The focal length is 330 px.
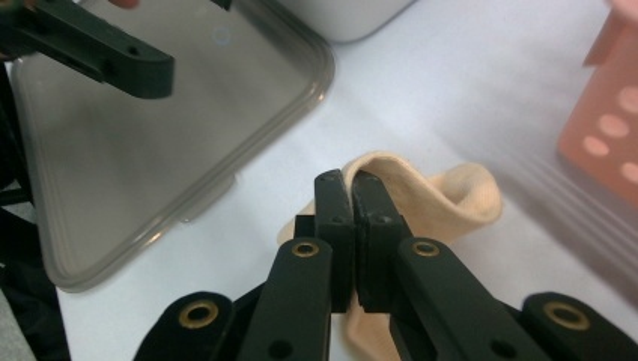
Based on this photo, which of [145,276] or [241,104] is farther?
[241,104]

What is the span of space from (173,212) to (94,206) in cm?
7.3

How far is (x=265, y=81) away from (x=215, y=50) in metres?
0.06

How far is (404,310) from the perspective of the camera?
0.07 metres

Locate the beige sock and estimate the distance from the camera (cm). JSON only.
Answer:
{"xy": [443, 197], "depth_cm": 10.9}

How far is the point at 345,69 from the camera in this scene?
0.21 meters

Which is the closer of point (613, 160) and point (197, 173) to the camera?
point (613, 160)

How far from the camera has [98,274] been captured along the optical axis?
0.20 m

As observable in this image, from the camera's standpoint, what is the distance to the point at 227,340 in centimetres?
5.2

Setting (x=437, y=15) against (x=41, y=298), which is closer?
(x=437, y=15)

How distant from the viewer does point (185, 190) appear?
0.677 ft

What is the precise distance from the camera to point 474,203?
11.1 centimetres

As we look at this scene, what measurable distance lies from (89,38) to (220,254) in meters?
0.12

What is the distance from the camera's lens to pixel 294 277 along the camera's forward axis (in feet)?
0.20

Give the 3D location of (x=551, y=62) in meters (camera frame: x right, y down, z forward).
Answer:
(0.118, -0.060, 0.164)

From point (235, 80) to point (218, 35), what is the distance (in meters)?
0.05

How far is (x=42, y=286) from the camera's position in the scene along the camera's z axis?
0.849 feet

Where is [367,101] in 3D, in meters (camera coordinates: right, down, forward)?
(0.029, -0.046, 0.191)
